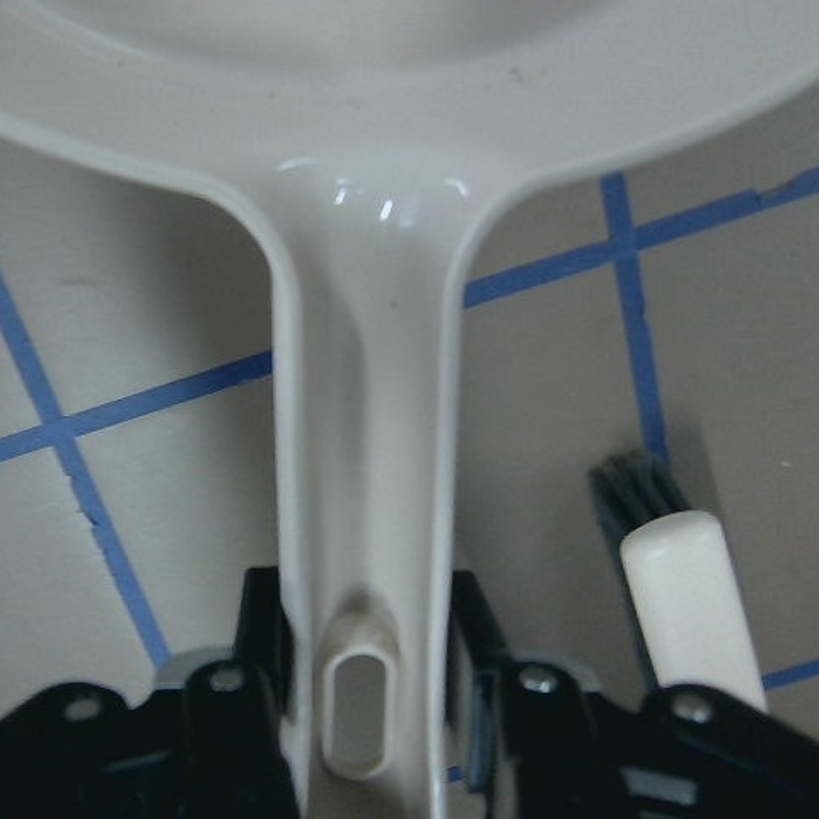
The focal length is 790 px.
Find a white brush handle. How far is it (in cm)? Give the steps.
Position in the image: (679, 575)
Edges: (644, 631), (742, 605)
Apparent span = √((742 − 644)² + (631 − 605)²) = 101 px
True span ≈ 3.8 cm
Distance from the camera = focal length × true span / apparent span = 790 × 3.8 / 101 = 29.7 cm
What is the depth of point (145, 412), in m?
0.32
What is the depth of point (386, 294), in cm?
13.8
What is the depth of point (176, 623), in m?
0.35
